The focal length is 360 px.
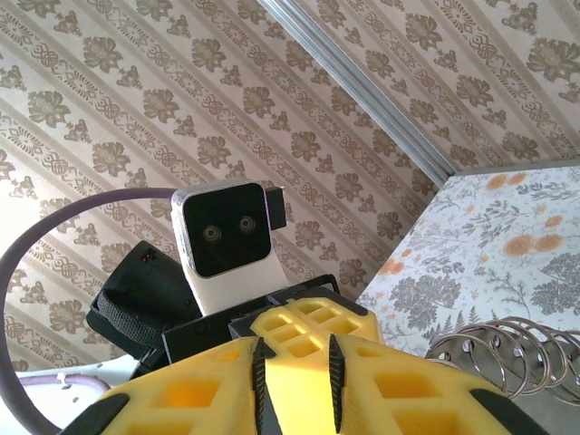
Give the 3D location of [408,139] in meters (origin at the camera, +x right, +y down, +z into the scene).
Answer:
(0.265, -0.179, 0.810)

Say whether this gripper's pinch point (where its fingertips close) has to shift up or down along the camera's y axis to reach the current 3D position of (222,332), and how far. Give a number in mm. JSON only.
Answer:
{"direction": "down", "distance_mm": 20}

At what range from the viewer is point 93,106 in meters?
0.665

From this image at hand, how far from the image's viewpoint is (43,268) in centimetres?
65.8

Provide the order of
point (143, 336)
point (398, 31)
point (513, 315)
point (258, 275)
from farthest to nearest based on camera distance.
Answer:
1. point (398, 31)
2. point (513, 315)
3. point (143, 336)
4. point (258, 275)

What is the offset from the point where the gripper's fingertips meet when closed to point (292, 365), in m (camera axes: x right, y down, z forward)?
(-0.001, 0.014, 0.026)

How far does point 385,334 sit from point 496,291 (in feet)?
0.647

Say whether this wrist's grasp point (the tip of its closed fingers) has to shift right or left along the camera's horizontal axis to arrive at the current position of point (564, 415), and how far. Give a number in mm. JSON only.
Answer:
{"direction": "right", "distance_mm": 254}

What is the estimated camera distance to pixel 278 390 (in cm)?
11.9

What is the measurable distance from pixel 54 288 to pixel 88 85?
389 mm

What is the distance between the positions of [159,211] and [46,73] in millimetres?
319

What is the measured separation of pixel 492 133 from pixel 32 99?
85.1 cm

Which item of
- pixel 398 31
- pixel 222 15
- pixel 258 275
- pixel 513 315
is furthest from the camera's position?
pixel 222 15

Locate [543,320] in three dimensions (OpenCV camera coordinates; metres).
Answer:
(0.291, 0.120, 0.407)

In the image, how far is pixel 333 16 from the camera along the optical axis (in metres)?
0.683

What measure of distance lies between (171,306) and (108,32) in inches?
25.83

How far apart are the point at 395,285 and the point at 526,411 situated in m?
0.334

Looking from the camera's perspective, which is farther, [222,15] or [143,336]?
[222,15]

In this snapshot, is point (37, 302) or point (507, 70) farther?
point (37, 302)

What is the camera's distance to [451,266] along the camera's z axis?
1.935ft

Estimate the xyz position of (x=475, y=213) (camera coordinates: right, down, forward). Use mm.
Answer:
(331, -7, 638)

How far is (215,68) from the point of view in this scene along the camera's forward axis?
0.719m

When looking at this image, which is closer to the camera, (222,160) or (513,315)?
(513,315)

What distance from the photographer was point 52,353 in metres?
0.668

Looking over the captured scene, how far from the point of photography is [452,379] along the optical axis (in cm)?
6.6

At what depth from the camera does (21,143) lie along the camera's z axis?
63.8 cm

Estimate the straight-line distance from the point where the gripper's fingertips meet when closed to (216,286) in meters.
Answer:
0.091
